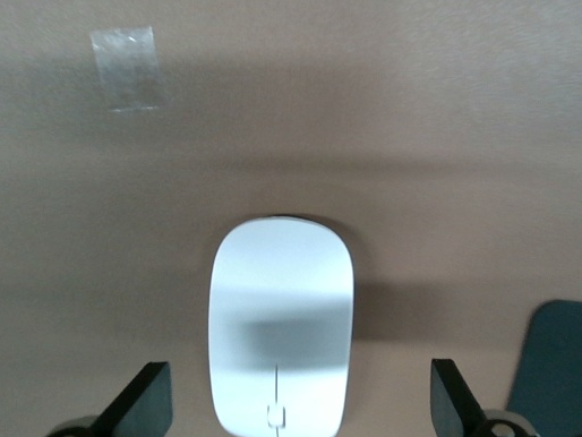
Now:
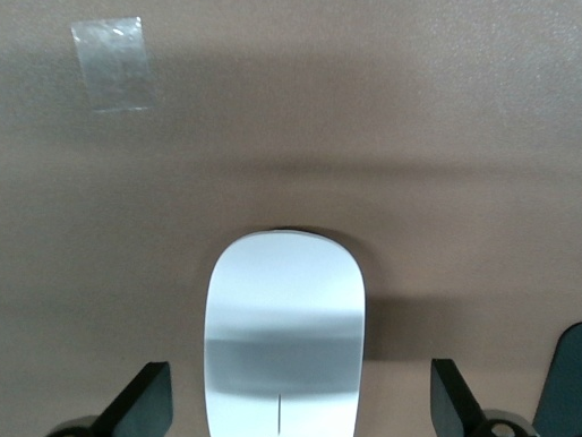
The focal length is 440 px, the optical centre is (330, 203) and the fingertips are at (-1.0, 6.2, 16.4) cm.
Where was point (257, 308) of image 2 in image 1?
[256, 289]
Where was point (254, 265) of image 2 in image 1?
[254, 250]
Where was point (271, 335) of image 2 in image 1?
[269, 314]
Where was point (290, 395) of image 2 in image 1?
[286, 368]
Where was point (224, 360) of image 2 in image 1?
[226, 338]
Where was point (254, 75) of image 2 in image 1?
[253, 78]
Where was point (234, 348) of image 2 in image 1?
[236, 326]
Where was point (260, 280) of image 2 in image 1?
[259, 263]
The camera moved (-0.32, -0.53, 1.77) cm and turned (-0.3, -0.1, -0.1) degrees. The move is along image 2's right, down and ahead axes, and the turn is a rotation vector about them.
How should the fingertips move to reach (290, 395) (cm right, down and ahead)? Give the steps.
In image 1: (286, 368)
Lens distortion: small
Without the rotation = (286, 368) rotated by (0.3, 0.1, 0.1) degrees = (287, 365)
Disparity in y = 365 − 395 = -30 px
Pixels from centre = 365 − 203 = 162 px
Depth = (focal length × move down − pixels from centre × move ahead) ÷ disparity = (440 × (-0.53) − 162 × 1.77) ÷ (-30) = (-233.2 − 286.74) ÷ (-30) = -519.94 ÷ (-30) = 17.3 cm
Right of the camera = (x − centre x) × depth ÷ focal length = (290 − 330) × 17.3 ÷ 440 = -1.6 cm
Down from the camera = (y − centre y) × depth ÷ focal length = (395 − 203) × 17.3 ÷ 440 = 7.5 cm
Offset = (right, down, depth) − fingertips = (-1.6, 7.5, 17.3) − (-1.0, 6.2, 16.4) = (-0.6, 1.3, 0.9) cm
Would closing now pinch that exact spot? maybe
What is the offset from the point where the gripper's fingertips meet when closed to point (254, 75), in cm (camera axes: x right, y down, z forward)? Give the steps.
In image 1: (253, 78)
Lens distortion: small
Without the rotation = (253, 78) rotated by (0.3, 0.1, 0.1) degrees = (254, 75)
Disparity in x = 254 − 254 = 0 px, too small to triangulate
Depth ≈ 15.0 cm
Right of the camera = (x − centre x) × depth ÷ focal length = (254 − 330) × 15.0 ÷ 440 = -2.6 cm
Down from the camera = (y − centre y) × depth ÷ focal length = (75 − 203) × 15.0 ÷ 440 = -4.4 cm
Offset = (right, down, depth) − fingertips = (-2.6, -4.4, 15.0) − (-1.0, 6.2, 16.4) = (-1.6, -10.6, -1.4) cm
Would closing now pinch that exact spot? no
